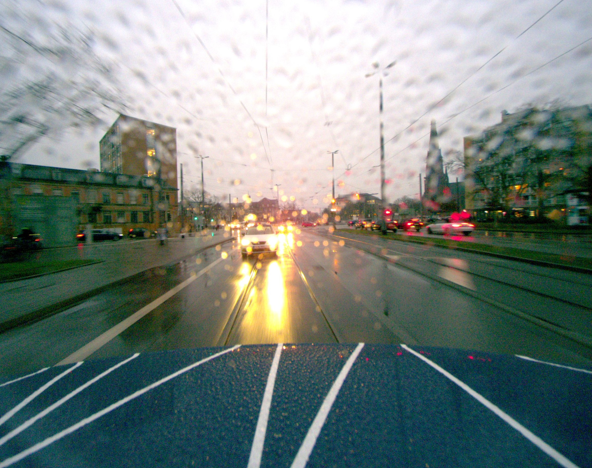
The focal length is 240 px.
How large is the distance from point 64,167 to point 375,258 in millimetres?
64206

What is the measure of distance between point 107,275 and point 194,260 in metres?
3.65

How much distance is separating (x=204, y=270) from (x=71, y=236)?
18.1 meters

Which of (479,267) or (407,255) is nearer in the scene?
(479,267)

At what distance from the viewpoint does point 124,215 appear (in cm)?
5232

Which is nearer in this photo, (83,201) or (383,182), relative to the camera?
(383,182)

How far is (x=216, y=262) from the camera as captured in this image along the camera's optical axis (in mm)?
10254

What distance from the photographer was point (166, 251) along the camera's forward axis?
552 inches

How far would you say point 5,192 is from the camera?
124 ft

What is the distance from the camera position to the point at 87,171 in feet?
153

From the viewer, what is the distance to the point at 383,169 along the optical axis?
2057 cm

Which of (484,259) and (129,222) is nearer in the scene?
(484,259)

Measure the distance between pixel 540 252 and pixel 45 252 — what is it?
28.5 meters

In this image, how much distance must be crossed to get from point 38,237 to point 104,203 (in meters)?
39.1

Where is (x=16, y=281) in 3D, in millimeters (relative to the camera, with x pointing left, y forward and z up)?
(8669, 6937, -1484)

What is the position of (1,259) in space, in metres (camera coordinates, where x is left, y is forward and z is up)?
(14.38, 10.83, -1.26)

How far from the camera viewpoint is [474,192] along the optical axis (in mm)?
59077

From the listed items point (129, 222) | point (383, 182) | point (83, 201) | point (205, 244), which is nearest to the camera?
point (205, 244)

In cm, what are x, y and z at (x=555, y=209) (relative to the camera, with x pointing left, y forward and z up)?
(-5537, 5519, 539)

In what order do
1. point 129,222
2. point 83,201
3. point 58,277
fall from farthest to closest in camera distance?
point 129,222
point 83,201
point 58,277

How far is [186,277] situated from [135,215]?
64128 mm

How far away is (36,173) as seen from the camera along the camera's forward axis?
138ft

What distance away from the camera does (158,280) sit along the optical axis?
7.39 m
